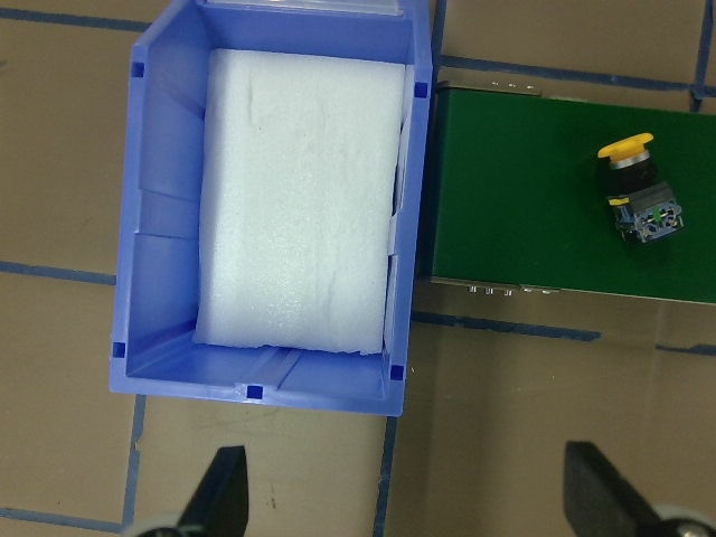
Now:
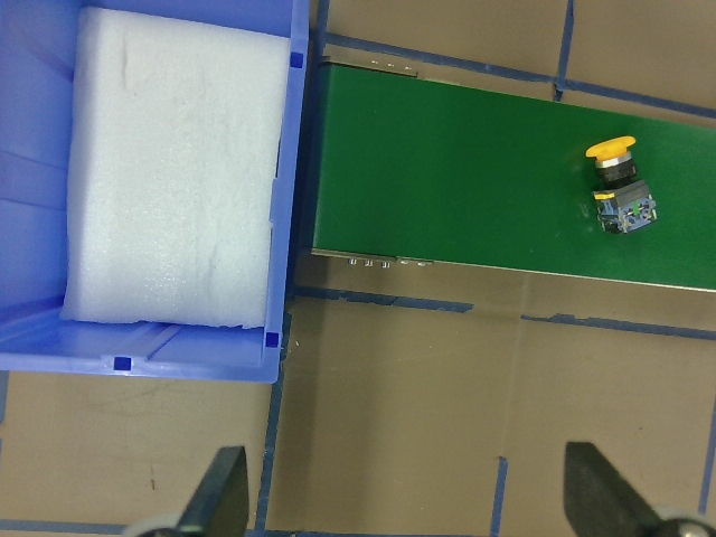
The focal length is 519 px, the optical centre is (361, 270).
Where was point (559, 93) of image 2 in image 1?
[698, 102]
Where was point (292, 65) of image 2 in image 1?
[416, 95]
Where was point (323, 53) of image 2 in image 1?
[439, 77]
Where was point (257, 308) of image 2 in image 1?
[374, 334]
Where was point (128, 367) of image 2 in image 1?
[259, 395]
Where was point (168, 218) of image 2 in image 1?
[290, 246]
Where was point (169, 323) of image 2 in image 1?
[290, 348]
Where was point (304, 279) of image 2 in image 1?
[420, 304]
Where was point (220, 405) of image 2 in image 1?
[337, 429]
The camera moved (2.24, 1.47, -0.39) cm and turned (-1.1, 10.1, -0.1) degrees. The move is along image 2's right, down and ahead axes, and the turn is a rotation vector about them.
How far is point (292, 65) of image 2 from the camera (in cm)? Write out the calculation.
Match in image 1: (416, 95)
Lens distortion: small
With the camera's turn undone = (416, 95) rotated by (1.1, -10.1, 0.1) degrees = (325, 84)
Shift in x = 325 - 292 = 33 px
Pixels from centre = 325 - 361 = -36 px
Depth = (focal length × move right - pixels from centre × move ahead) / shift = (519 × 2.24 - (-36) × (-0.39)) / 33 = (1162.56 - 14.04) / 33 = 1148.52 / 33 = 34.8 cm
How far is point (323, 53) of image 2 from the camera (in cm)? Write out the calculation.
Match in image 1: (439, 77)
Lens distortion: small
With the camera's turn undone = (439, 77) rotated by (1.1, -10.1, 0.1) degrees = (347, 68)
Shift in x = 347 - 323 = 24 px
Pixels from centre = 347 - 361 = -14 px
Depth = (focal length × move right - pixels from centre × move ahead) / shift = (519 × 2.24 - (-14) × (-0.39)) / 24 = (1162.56 - 5.46) / 24 = 1157.1 / 24 = 48.2 cm
